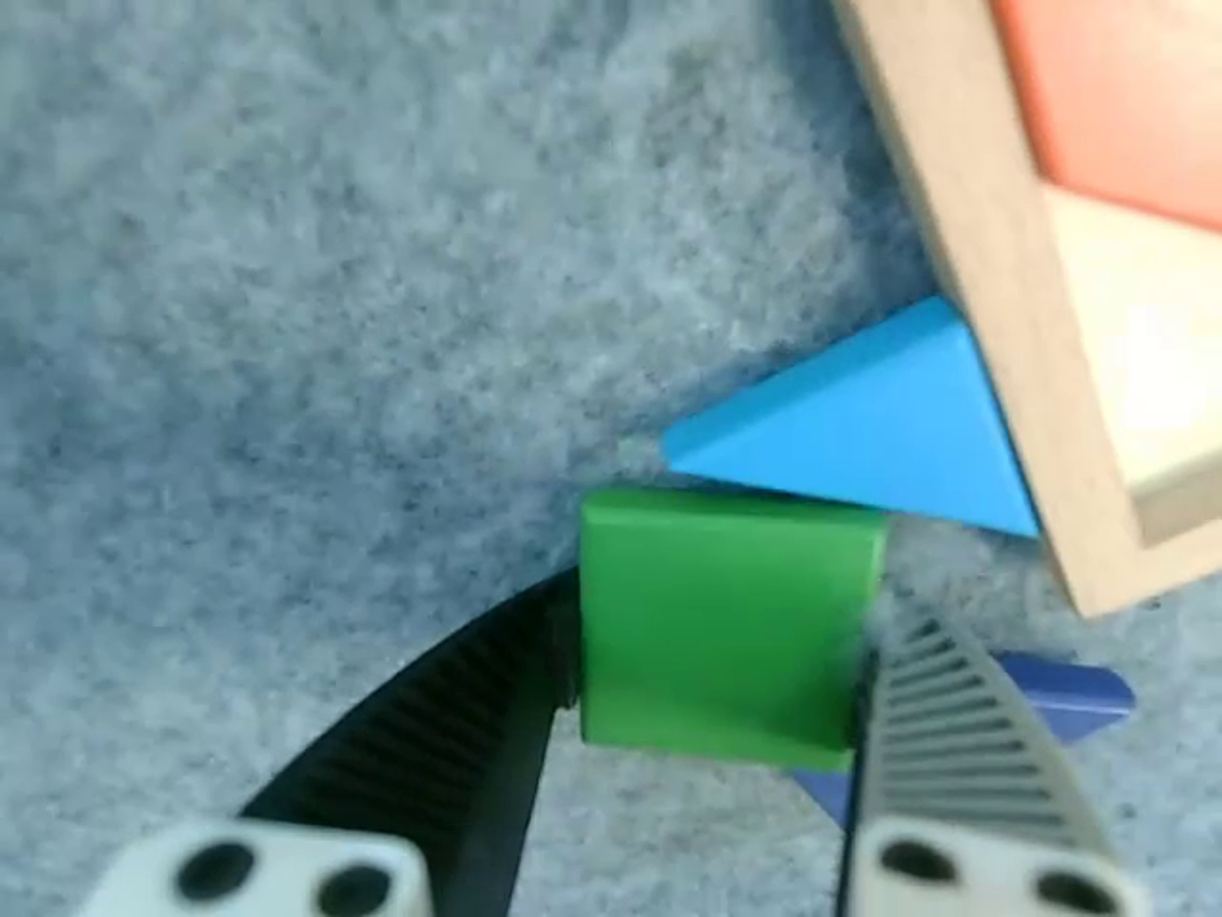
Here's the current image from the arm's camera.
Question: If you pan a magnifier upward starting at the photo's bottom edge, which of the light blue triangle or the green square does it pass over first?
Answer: the green square

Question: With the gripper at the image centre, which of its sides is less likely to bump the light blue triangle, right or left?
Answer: left

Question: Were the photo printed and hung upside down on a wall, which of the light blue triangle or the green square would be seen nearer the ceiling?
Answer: the green square

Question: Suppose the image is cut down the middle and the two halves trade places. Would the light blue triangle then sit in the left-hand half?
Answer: yes

